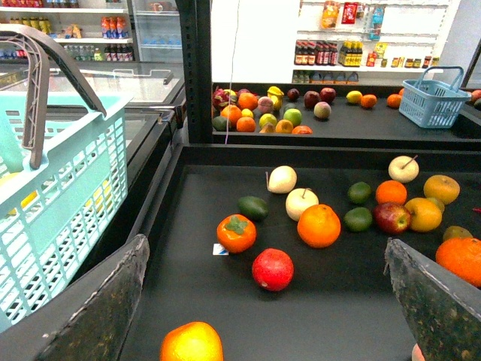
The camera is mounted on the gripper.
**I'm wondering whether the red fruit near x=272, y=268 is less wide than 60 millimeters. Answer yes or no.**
No

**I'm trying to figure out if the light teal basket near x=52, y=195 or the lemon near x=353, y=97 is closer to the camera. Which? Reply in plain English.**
Weighing the light teal basket near x=52, y=195 against the lemon near x=353, y=97 for camera distance, the nearer is the light teal basket.

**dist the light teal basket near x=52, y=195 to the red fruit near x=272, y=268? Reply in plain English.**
As the crow flies, the light teal basket near x=52, y=195 to the red fruit near x=272, y=268 is 388 millimeters.

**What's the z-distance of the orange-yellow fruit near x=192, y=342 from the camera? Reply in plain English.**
In this image, the depth of the orange-yellow fruit near x=192, y=342 is roughly 431 millimeters.

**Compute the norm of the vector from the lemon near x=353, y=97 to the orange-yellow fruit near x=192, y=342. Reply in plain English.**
Straight-line distance, the lemon near x=353, y=97 to the orange-yellow fruit near x=192, y=342: 1605 millimeters.

